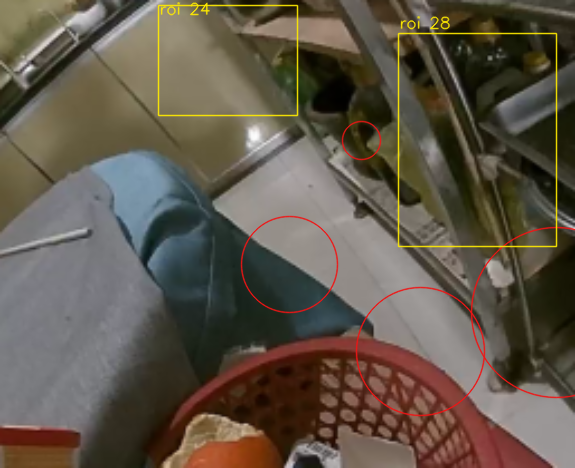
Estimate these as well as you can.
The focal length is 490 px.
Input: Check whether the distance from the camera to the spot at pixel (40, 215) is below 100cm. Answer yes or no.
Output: Yes.
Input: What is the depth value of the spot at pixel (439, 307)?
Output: Approx. 95.7cm.
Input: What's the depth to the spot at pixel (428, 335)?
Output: Approx. 92.5cm.
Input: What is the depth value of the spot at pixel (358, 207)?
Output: Approx. 129.8cm.
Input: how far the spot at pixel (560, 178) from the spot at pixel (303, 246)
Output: Approx. 100.7cm.
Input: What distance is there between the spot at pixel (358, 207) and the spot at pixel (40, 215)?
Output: Approx. 81.8cm.
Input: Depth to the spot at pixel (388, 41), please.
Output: Approx. 46.1cm.
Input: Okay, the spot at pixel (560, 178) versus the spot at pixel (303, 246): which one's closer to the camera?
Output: The spot at pixel (560, 178).
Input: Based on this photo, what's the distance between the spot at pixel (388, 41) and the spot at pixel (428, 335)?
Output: Approx. 62.7cm.
